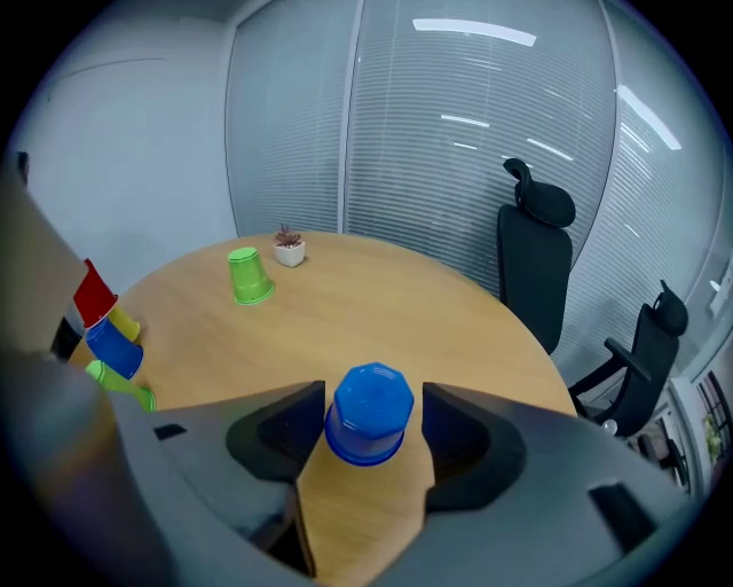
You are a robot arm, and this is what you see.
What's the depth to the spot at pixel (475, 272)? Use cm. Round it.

Around 69 cm.

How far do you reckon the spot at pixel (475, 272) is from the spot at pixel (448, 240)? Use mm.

Around 190 mm.

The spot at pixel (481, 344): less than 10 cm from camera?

No.

